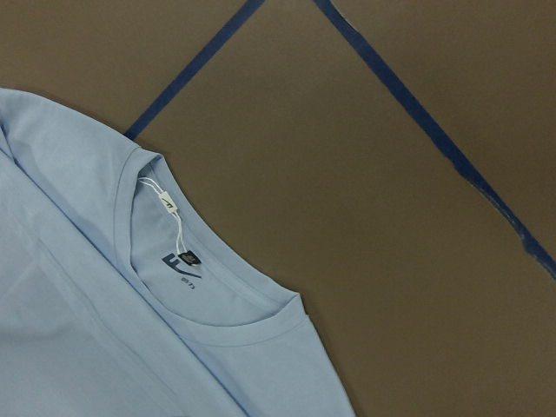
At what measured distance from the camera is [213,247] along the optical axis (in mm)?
326

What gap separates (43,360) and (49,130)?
0.721 feet

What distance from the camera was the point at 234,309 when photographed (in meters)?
0.326

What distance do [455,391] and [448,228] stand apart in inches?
4.64

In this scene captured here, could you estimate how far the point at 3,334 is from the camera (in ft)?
1.310

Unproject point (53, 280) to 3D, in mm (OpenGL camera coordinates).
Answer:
(-211, -68, -375)

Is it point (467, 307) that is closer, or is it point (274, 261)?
point (467, 307)

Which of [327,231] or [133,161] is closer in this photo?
[327,231]

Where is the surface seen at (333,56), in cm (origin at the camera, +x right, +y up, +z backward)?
(3.8, 10.7, -28.6)

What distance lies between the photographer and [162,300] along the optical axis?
344 millimetres

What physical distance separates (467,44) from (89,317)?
377mm

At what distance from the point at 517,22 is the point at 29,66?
0.389 metres

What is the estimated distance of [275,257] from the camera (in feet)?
1.027

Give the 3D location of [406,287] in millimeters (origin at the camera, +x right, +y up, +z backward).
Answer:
(91, -58, -288)

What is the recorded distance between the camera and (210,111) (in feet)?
1.037

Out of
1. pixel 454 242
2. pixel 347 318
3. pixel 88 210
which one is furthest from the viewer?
pixel 88 210

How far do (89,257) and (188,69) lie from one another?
18.8 centimetres

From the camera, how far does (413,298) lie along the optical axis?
28.8 cm

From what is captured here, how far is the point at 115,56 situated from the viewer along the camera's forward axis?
33.4 centimetres

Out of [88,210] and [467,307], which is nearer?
[467,307]

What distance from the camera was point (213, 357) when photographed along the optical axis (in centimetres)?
33.5

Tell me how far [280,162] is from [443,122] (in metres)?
0.117

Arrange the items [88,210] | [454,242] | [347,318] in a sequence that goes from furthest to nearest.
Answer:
[88,210]
[347,318]
[454,242]
